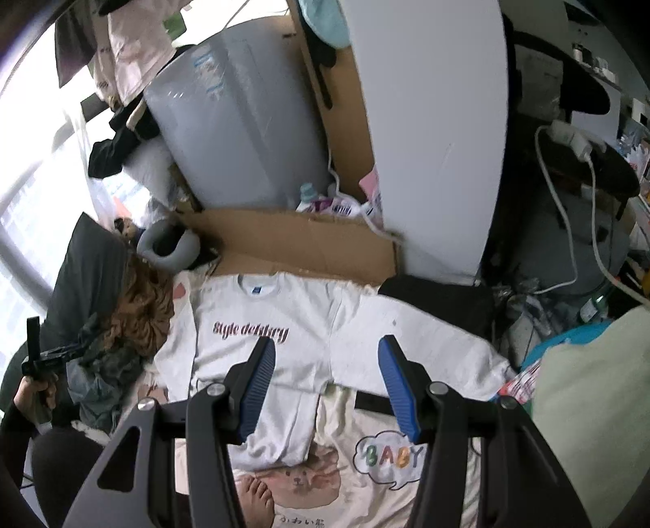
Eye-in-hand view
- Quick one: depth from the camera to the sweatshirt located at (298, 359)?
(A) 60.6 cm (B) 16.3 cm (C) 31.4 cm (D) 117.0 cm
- A
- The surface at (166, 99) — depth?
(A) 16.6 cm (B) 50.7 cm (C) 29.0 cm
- B
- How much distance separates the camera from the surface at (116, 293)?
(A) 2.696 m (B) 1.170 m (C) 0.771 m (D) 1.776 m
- C
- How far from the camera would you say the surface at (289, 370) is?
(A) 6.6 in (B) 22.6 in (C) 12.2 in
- B
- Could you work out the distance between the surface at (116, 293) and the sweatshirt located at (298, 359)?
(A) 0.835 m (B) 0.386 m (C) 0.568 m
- A
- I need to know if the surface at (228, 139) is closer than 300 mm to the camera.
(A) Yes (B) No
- B
